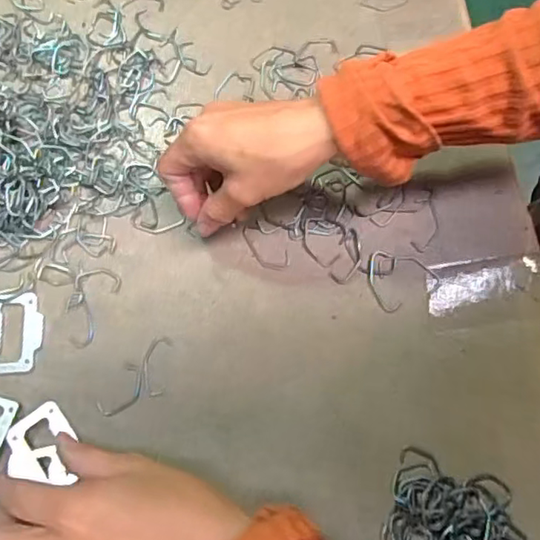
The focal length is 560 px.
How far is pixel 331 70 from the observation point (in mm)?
429

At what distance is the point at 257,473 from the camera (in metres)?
0.382

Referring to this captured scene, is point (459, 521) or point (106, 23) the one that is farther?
point (106, 23)

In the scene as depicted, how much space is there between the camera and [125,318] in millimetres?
402

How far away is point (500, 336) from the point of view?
39.2 cm

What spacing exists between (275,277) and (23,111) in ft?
0.765

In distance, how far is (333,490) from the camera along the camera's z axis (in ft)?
1.246

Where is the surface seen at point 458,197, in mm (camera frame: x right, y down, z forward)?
(140, -56, 410)

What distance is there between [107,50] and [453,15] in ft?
0.944

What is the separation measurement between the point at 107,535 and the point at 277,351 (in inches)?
5.72

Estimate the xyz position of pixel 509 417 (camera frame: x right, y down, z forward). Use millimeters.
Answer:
(157, 92, 388)

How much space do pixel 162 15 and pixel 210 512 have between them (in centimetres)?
35.8

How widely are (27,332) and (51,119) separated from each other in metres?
0.159

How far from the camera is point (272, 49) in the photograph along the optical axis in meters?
0.428

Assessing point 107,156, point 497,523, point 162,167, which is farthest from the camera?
point 107,156

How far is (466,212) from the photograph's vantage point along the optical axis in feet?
1.339

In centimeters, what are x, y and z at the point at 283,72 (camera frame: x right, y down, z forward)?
(1.1, -15.9, 42.8)

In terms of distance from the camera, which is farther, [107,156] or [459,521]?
[107,156]

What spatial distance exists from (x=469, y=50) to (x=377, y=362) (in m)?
0.210

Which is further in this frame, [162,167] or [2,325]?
[2,325]

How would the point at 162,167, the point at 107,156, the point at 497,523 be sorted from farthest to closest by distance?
the point at 107,156
the point at 497,523
the point at 162,167

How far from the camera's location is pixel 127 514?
1.008ft

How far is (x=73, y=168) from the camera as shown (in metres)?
0.414
